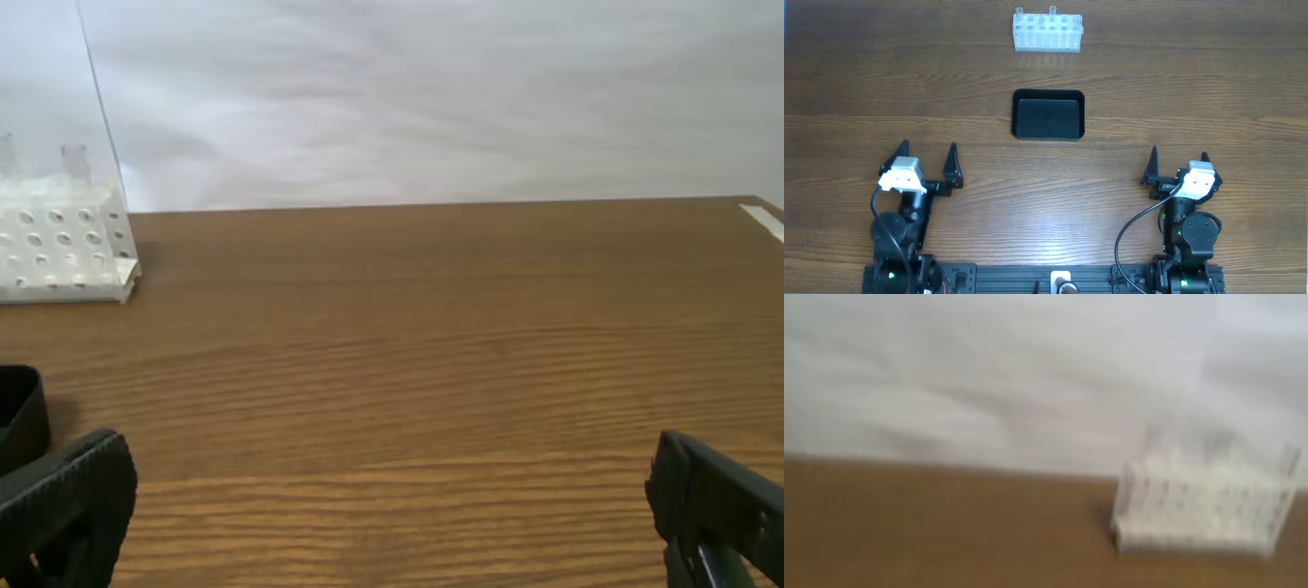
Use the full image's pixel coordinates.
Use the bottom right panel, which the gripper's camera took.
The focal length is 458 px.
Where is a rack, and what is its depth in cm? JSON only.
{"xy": [1205, 496], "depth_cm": 47.7}
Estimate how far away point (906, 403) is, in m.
0.60
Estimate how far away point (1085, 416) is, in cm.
62.7
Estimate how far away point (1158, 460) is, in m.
0.50
